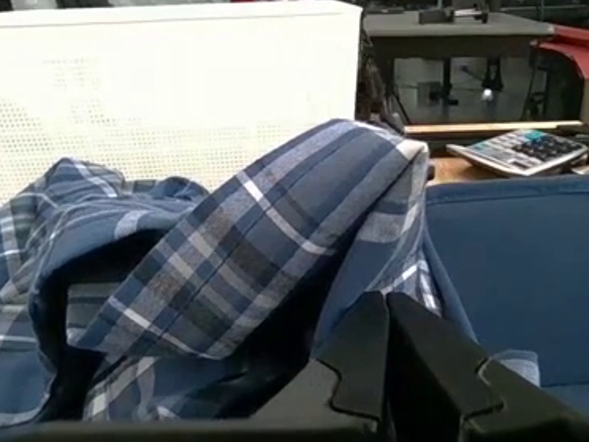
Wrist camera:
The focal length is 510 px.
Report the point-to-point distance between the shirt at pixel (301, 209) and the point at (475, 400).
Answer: Roughly 51 mm.
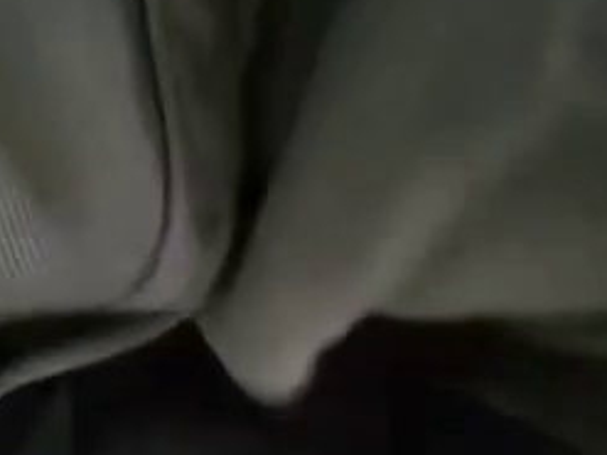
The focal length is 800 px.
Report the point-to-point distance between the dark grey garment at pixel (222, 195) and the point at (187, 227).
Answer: Roughly 6 mm.
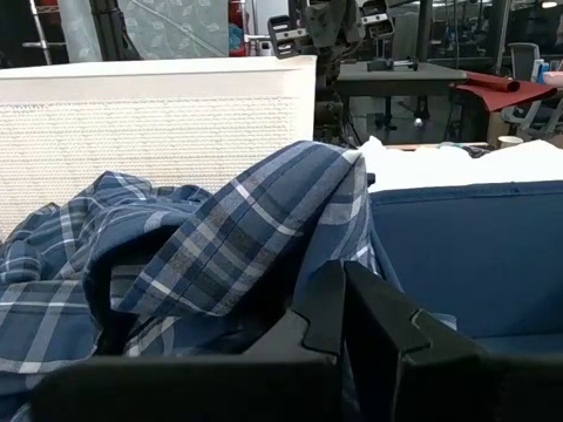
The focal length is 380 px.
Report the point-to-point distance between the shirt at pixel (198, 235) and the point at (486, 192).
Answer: Roughly 247 mm.
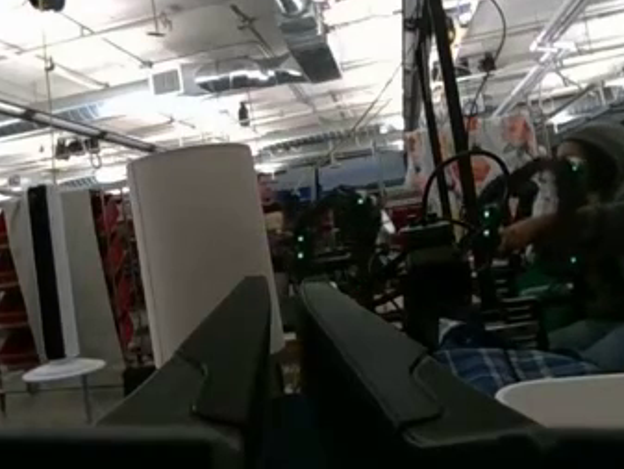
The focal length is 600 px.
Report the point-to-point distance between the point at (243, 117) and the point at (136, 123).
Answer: Roughly 1061 mm.
